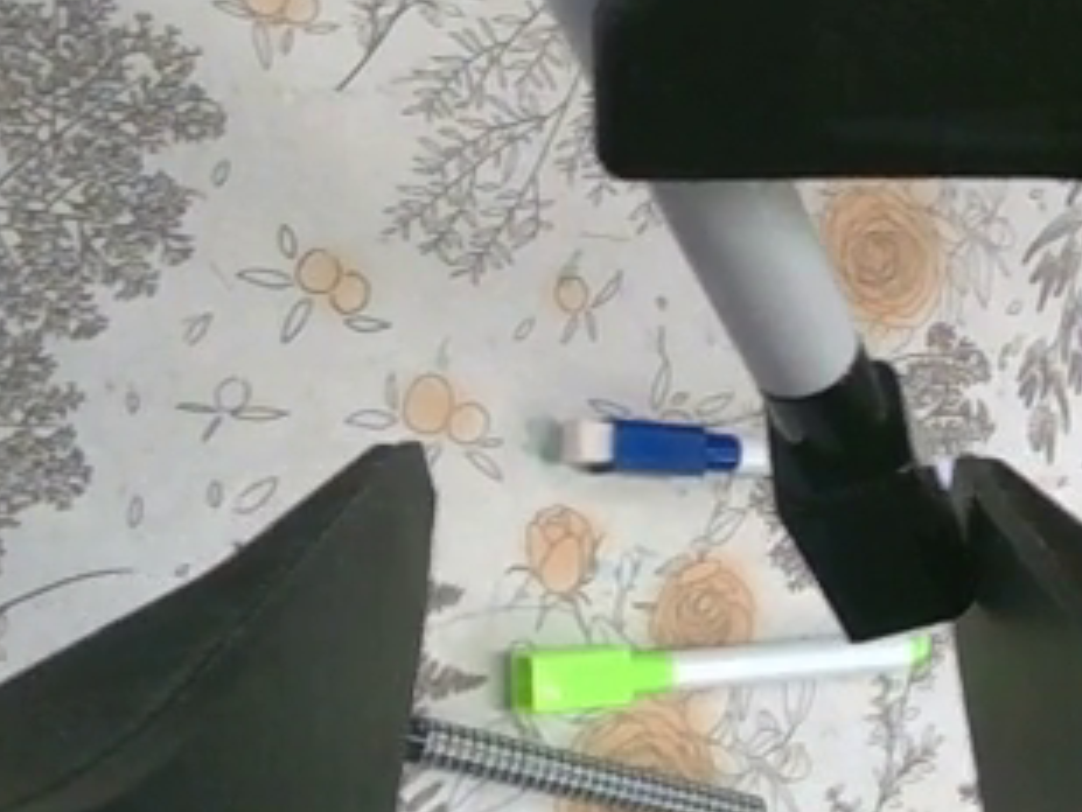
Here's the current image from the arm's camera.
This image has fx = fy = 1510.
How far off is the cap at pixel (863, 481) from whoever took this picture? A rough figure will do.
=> 0.13 metres.
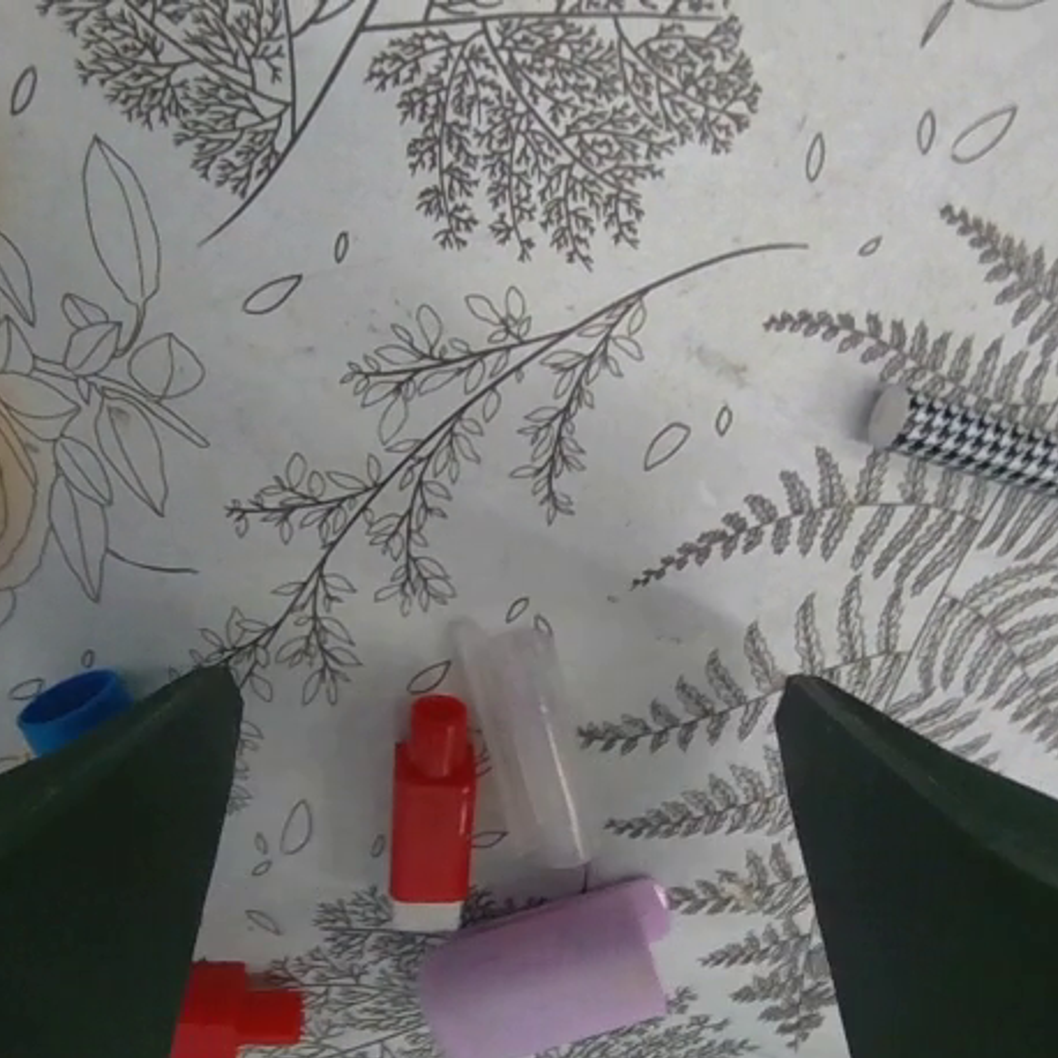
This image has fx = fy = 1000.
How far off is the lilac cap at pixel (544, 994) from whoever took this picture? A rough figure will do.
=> 0.16 metres.
